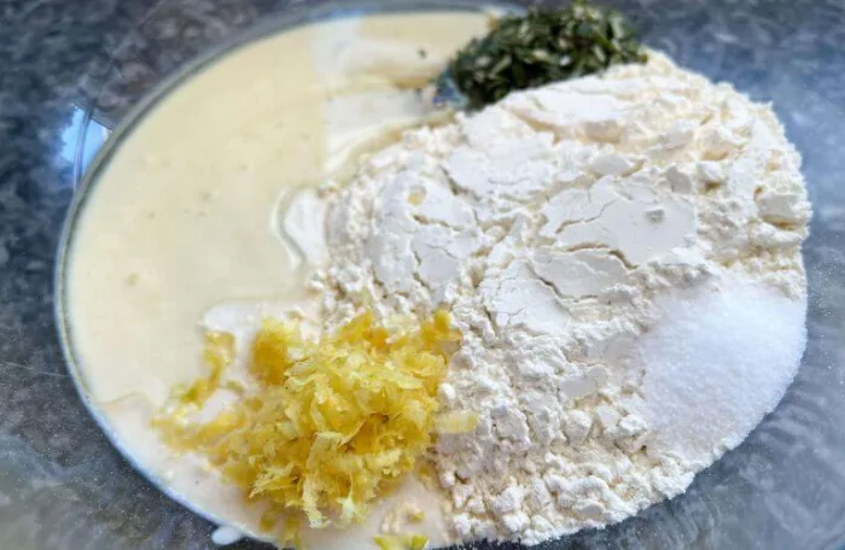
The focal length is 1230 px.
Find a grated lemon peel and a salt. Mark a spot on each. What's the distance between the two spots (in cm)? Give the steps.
Grated lemon peel: at (322, 416), depth ~ 24.8 cm
Salt: at (717, 367), depth ~ 25.7 cm
Gap across the image ~ 8.2 cm
Depth gap = 25.7 - 24.8 = 0.9 cm
Total distance = sqrt(gap across the image**2 + depth gap**2) = sqrt(8.2**2 + 0.9**2) = 8.2 cm
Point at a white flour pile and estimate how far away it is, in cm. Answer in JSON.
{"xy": [587, 286], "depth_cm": 26.6}
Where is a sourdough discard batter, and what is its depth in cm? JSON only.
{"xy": [233, 222], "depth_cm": 30.8}
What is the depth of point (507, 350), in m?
0.260
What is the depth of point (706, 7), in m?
0.349
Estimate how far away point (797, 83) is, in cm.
32.2
